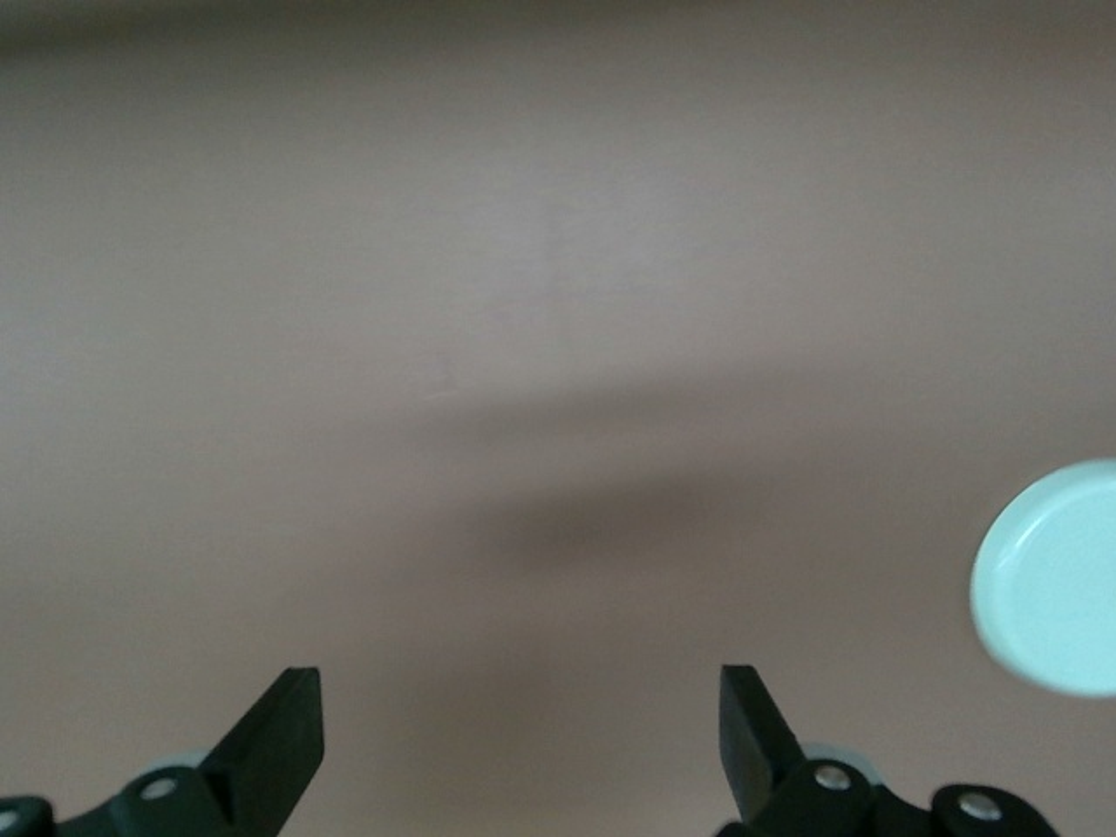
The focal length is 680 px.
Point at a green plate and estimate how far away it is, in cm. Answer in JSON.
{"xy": [1054, 576], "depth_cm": 49.0}
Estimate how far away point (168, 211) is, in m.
0.472
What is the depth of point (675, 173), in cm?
46.0
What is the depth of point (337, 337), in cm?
48.3
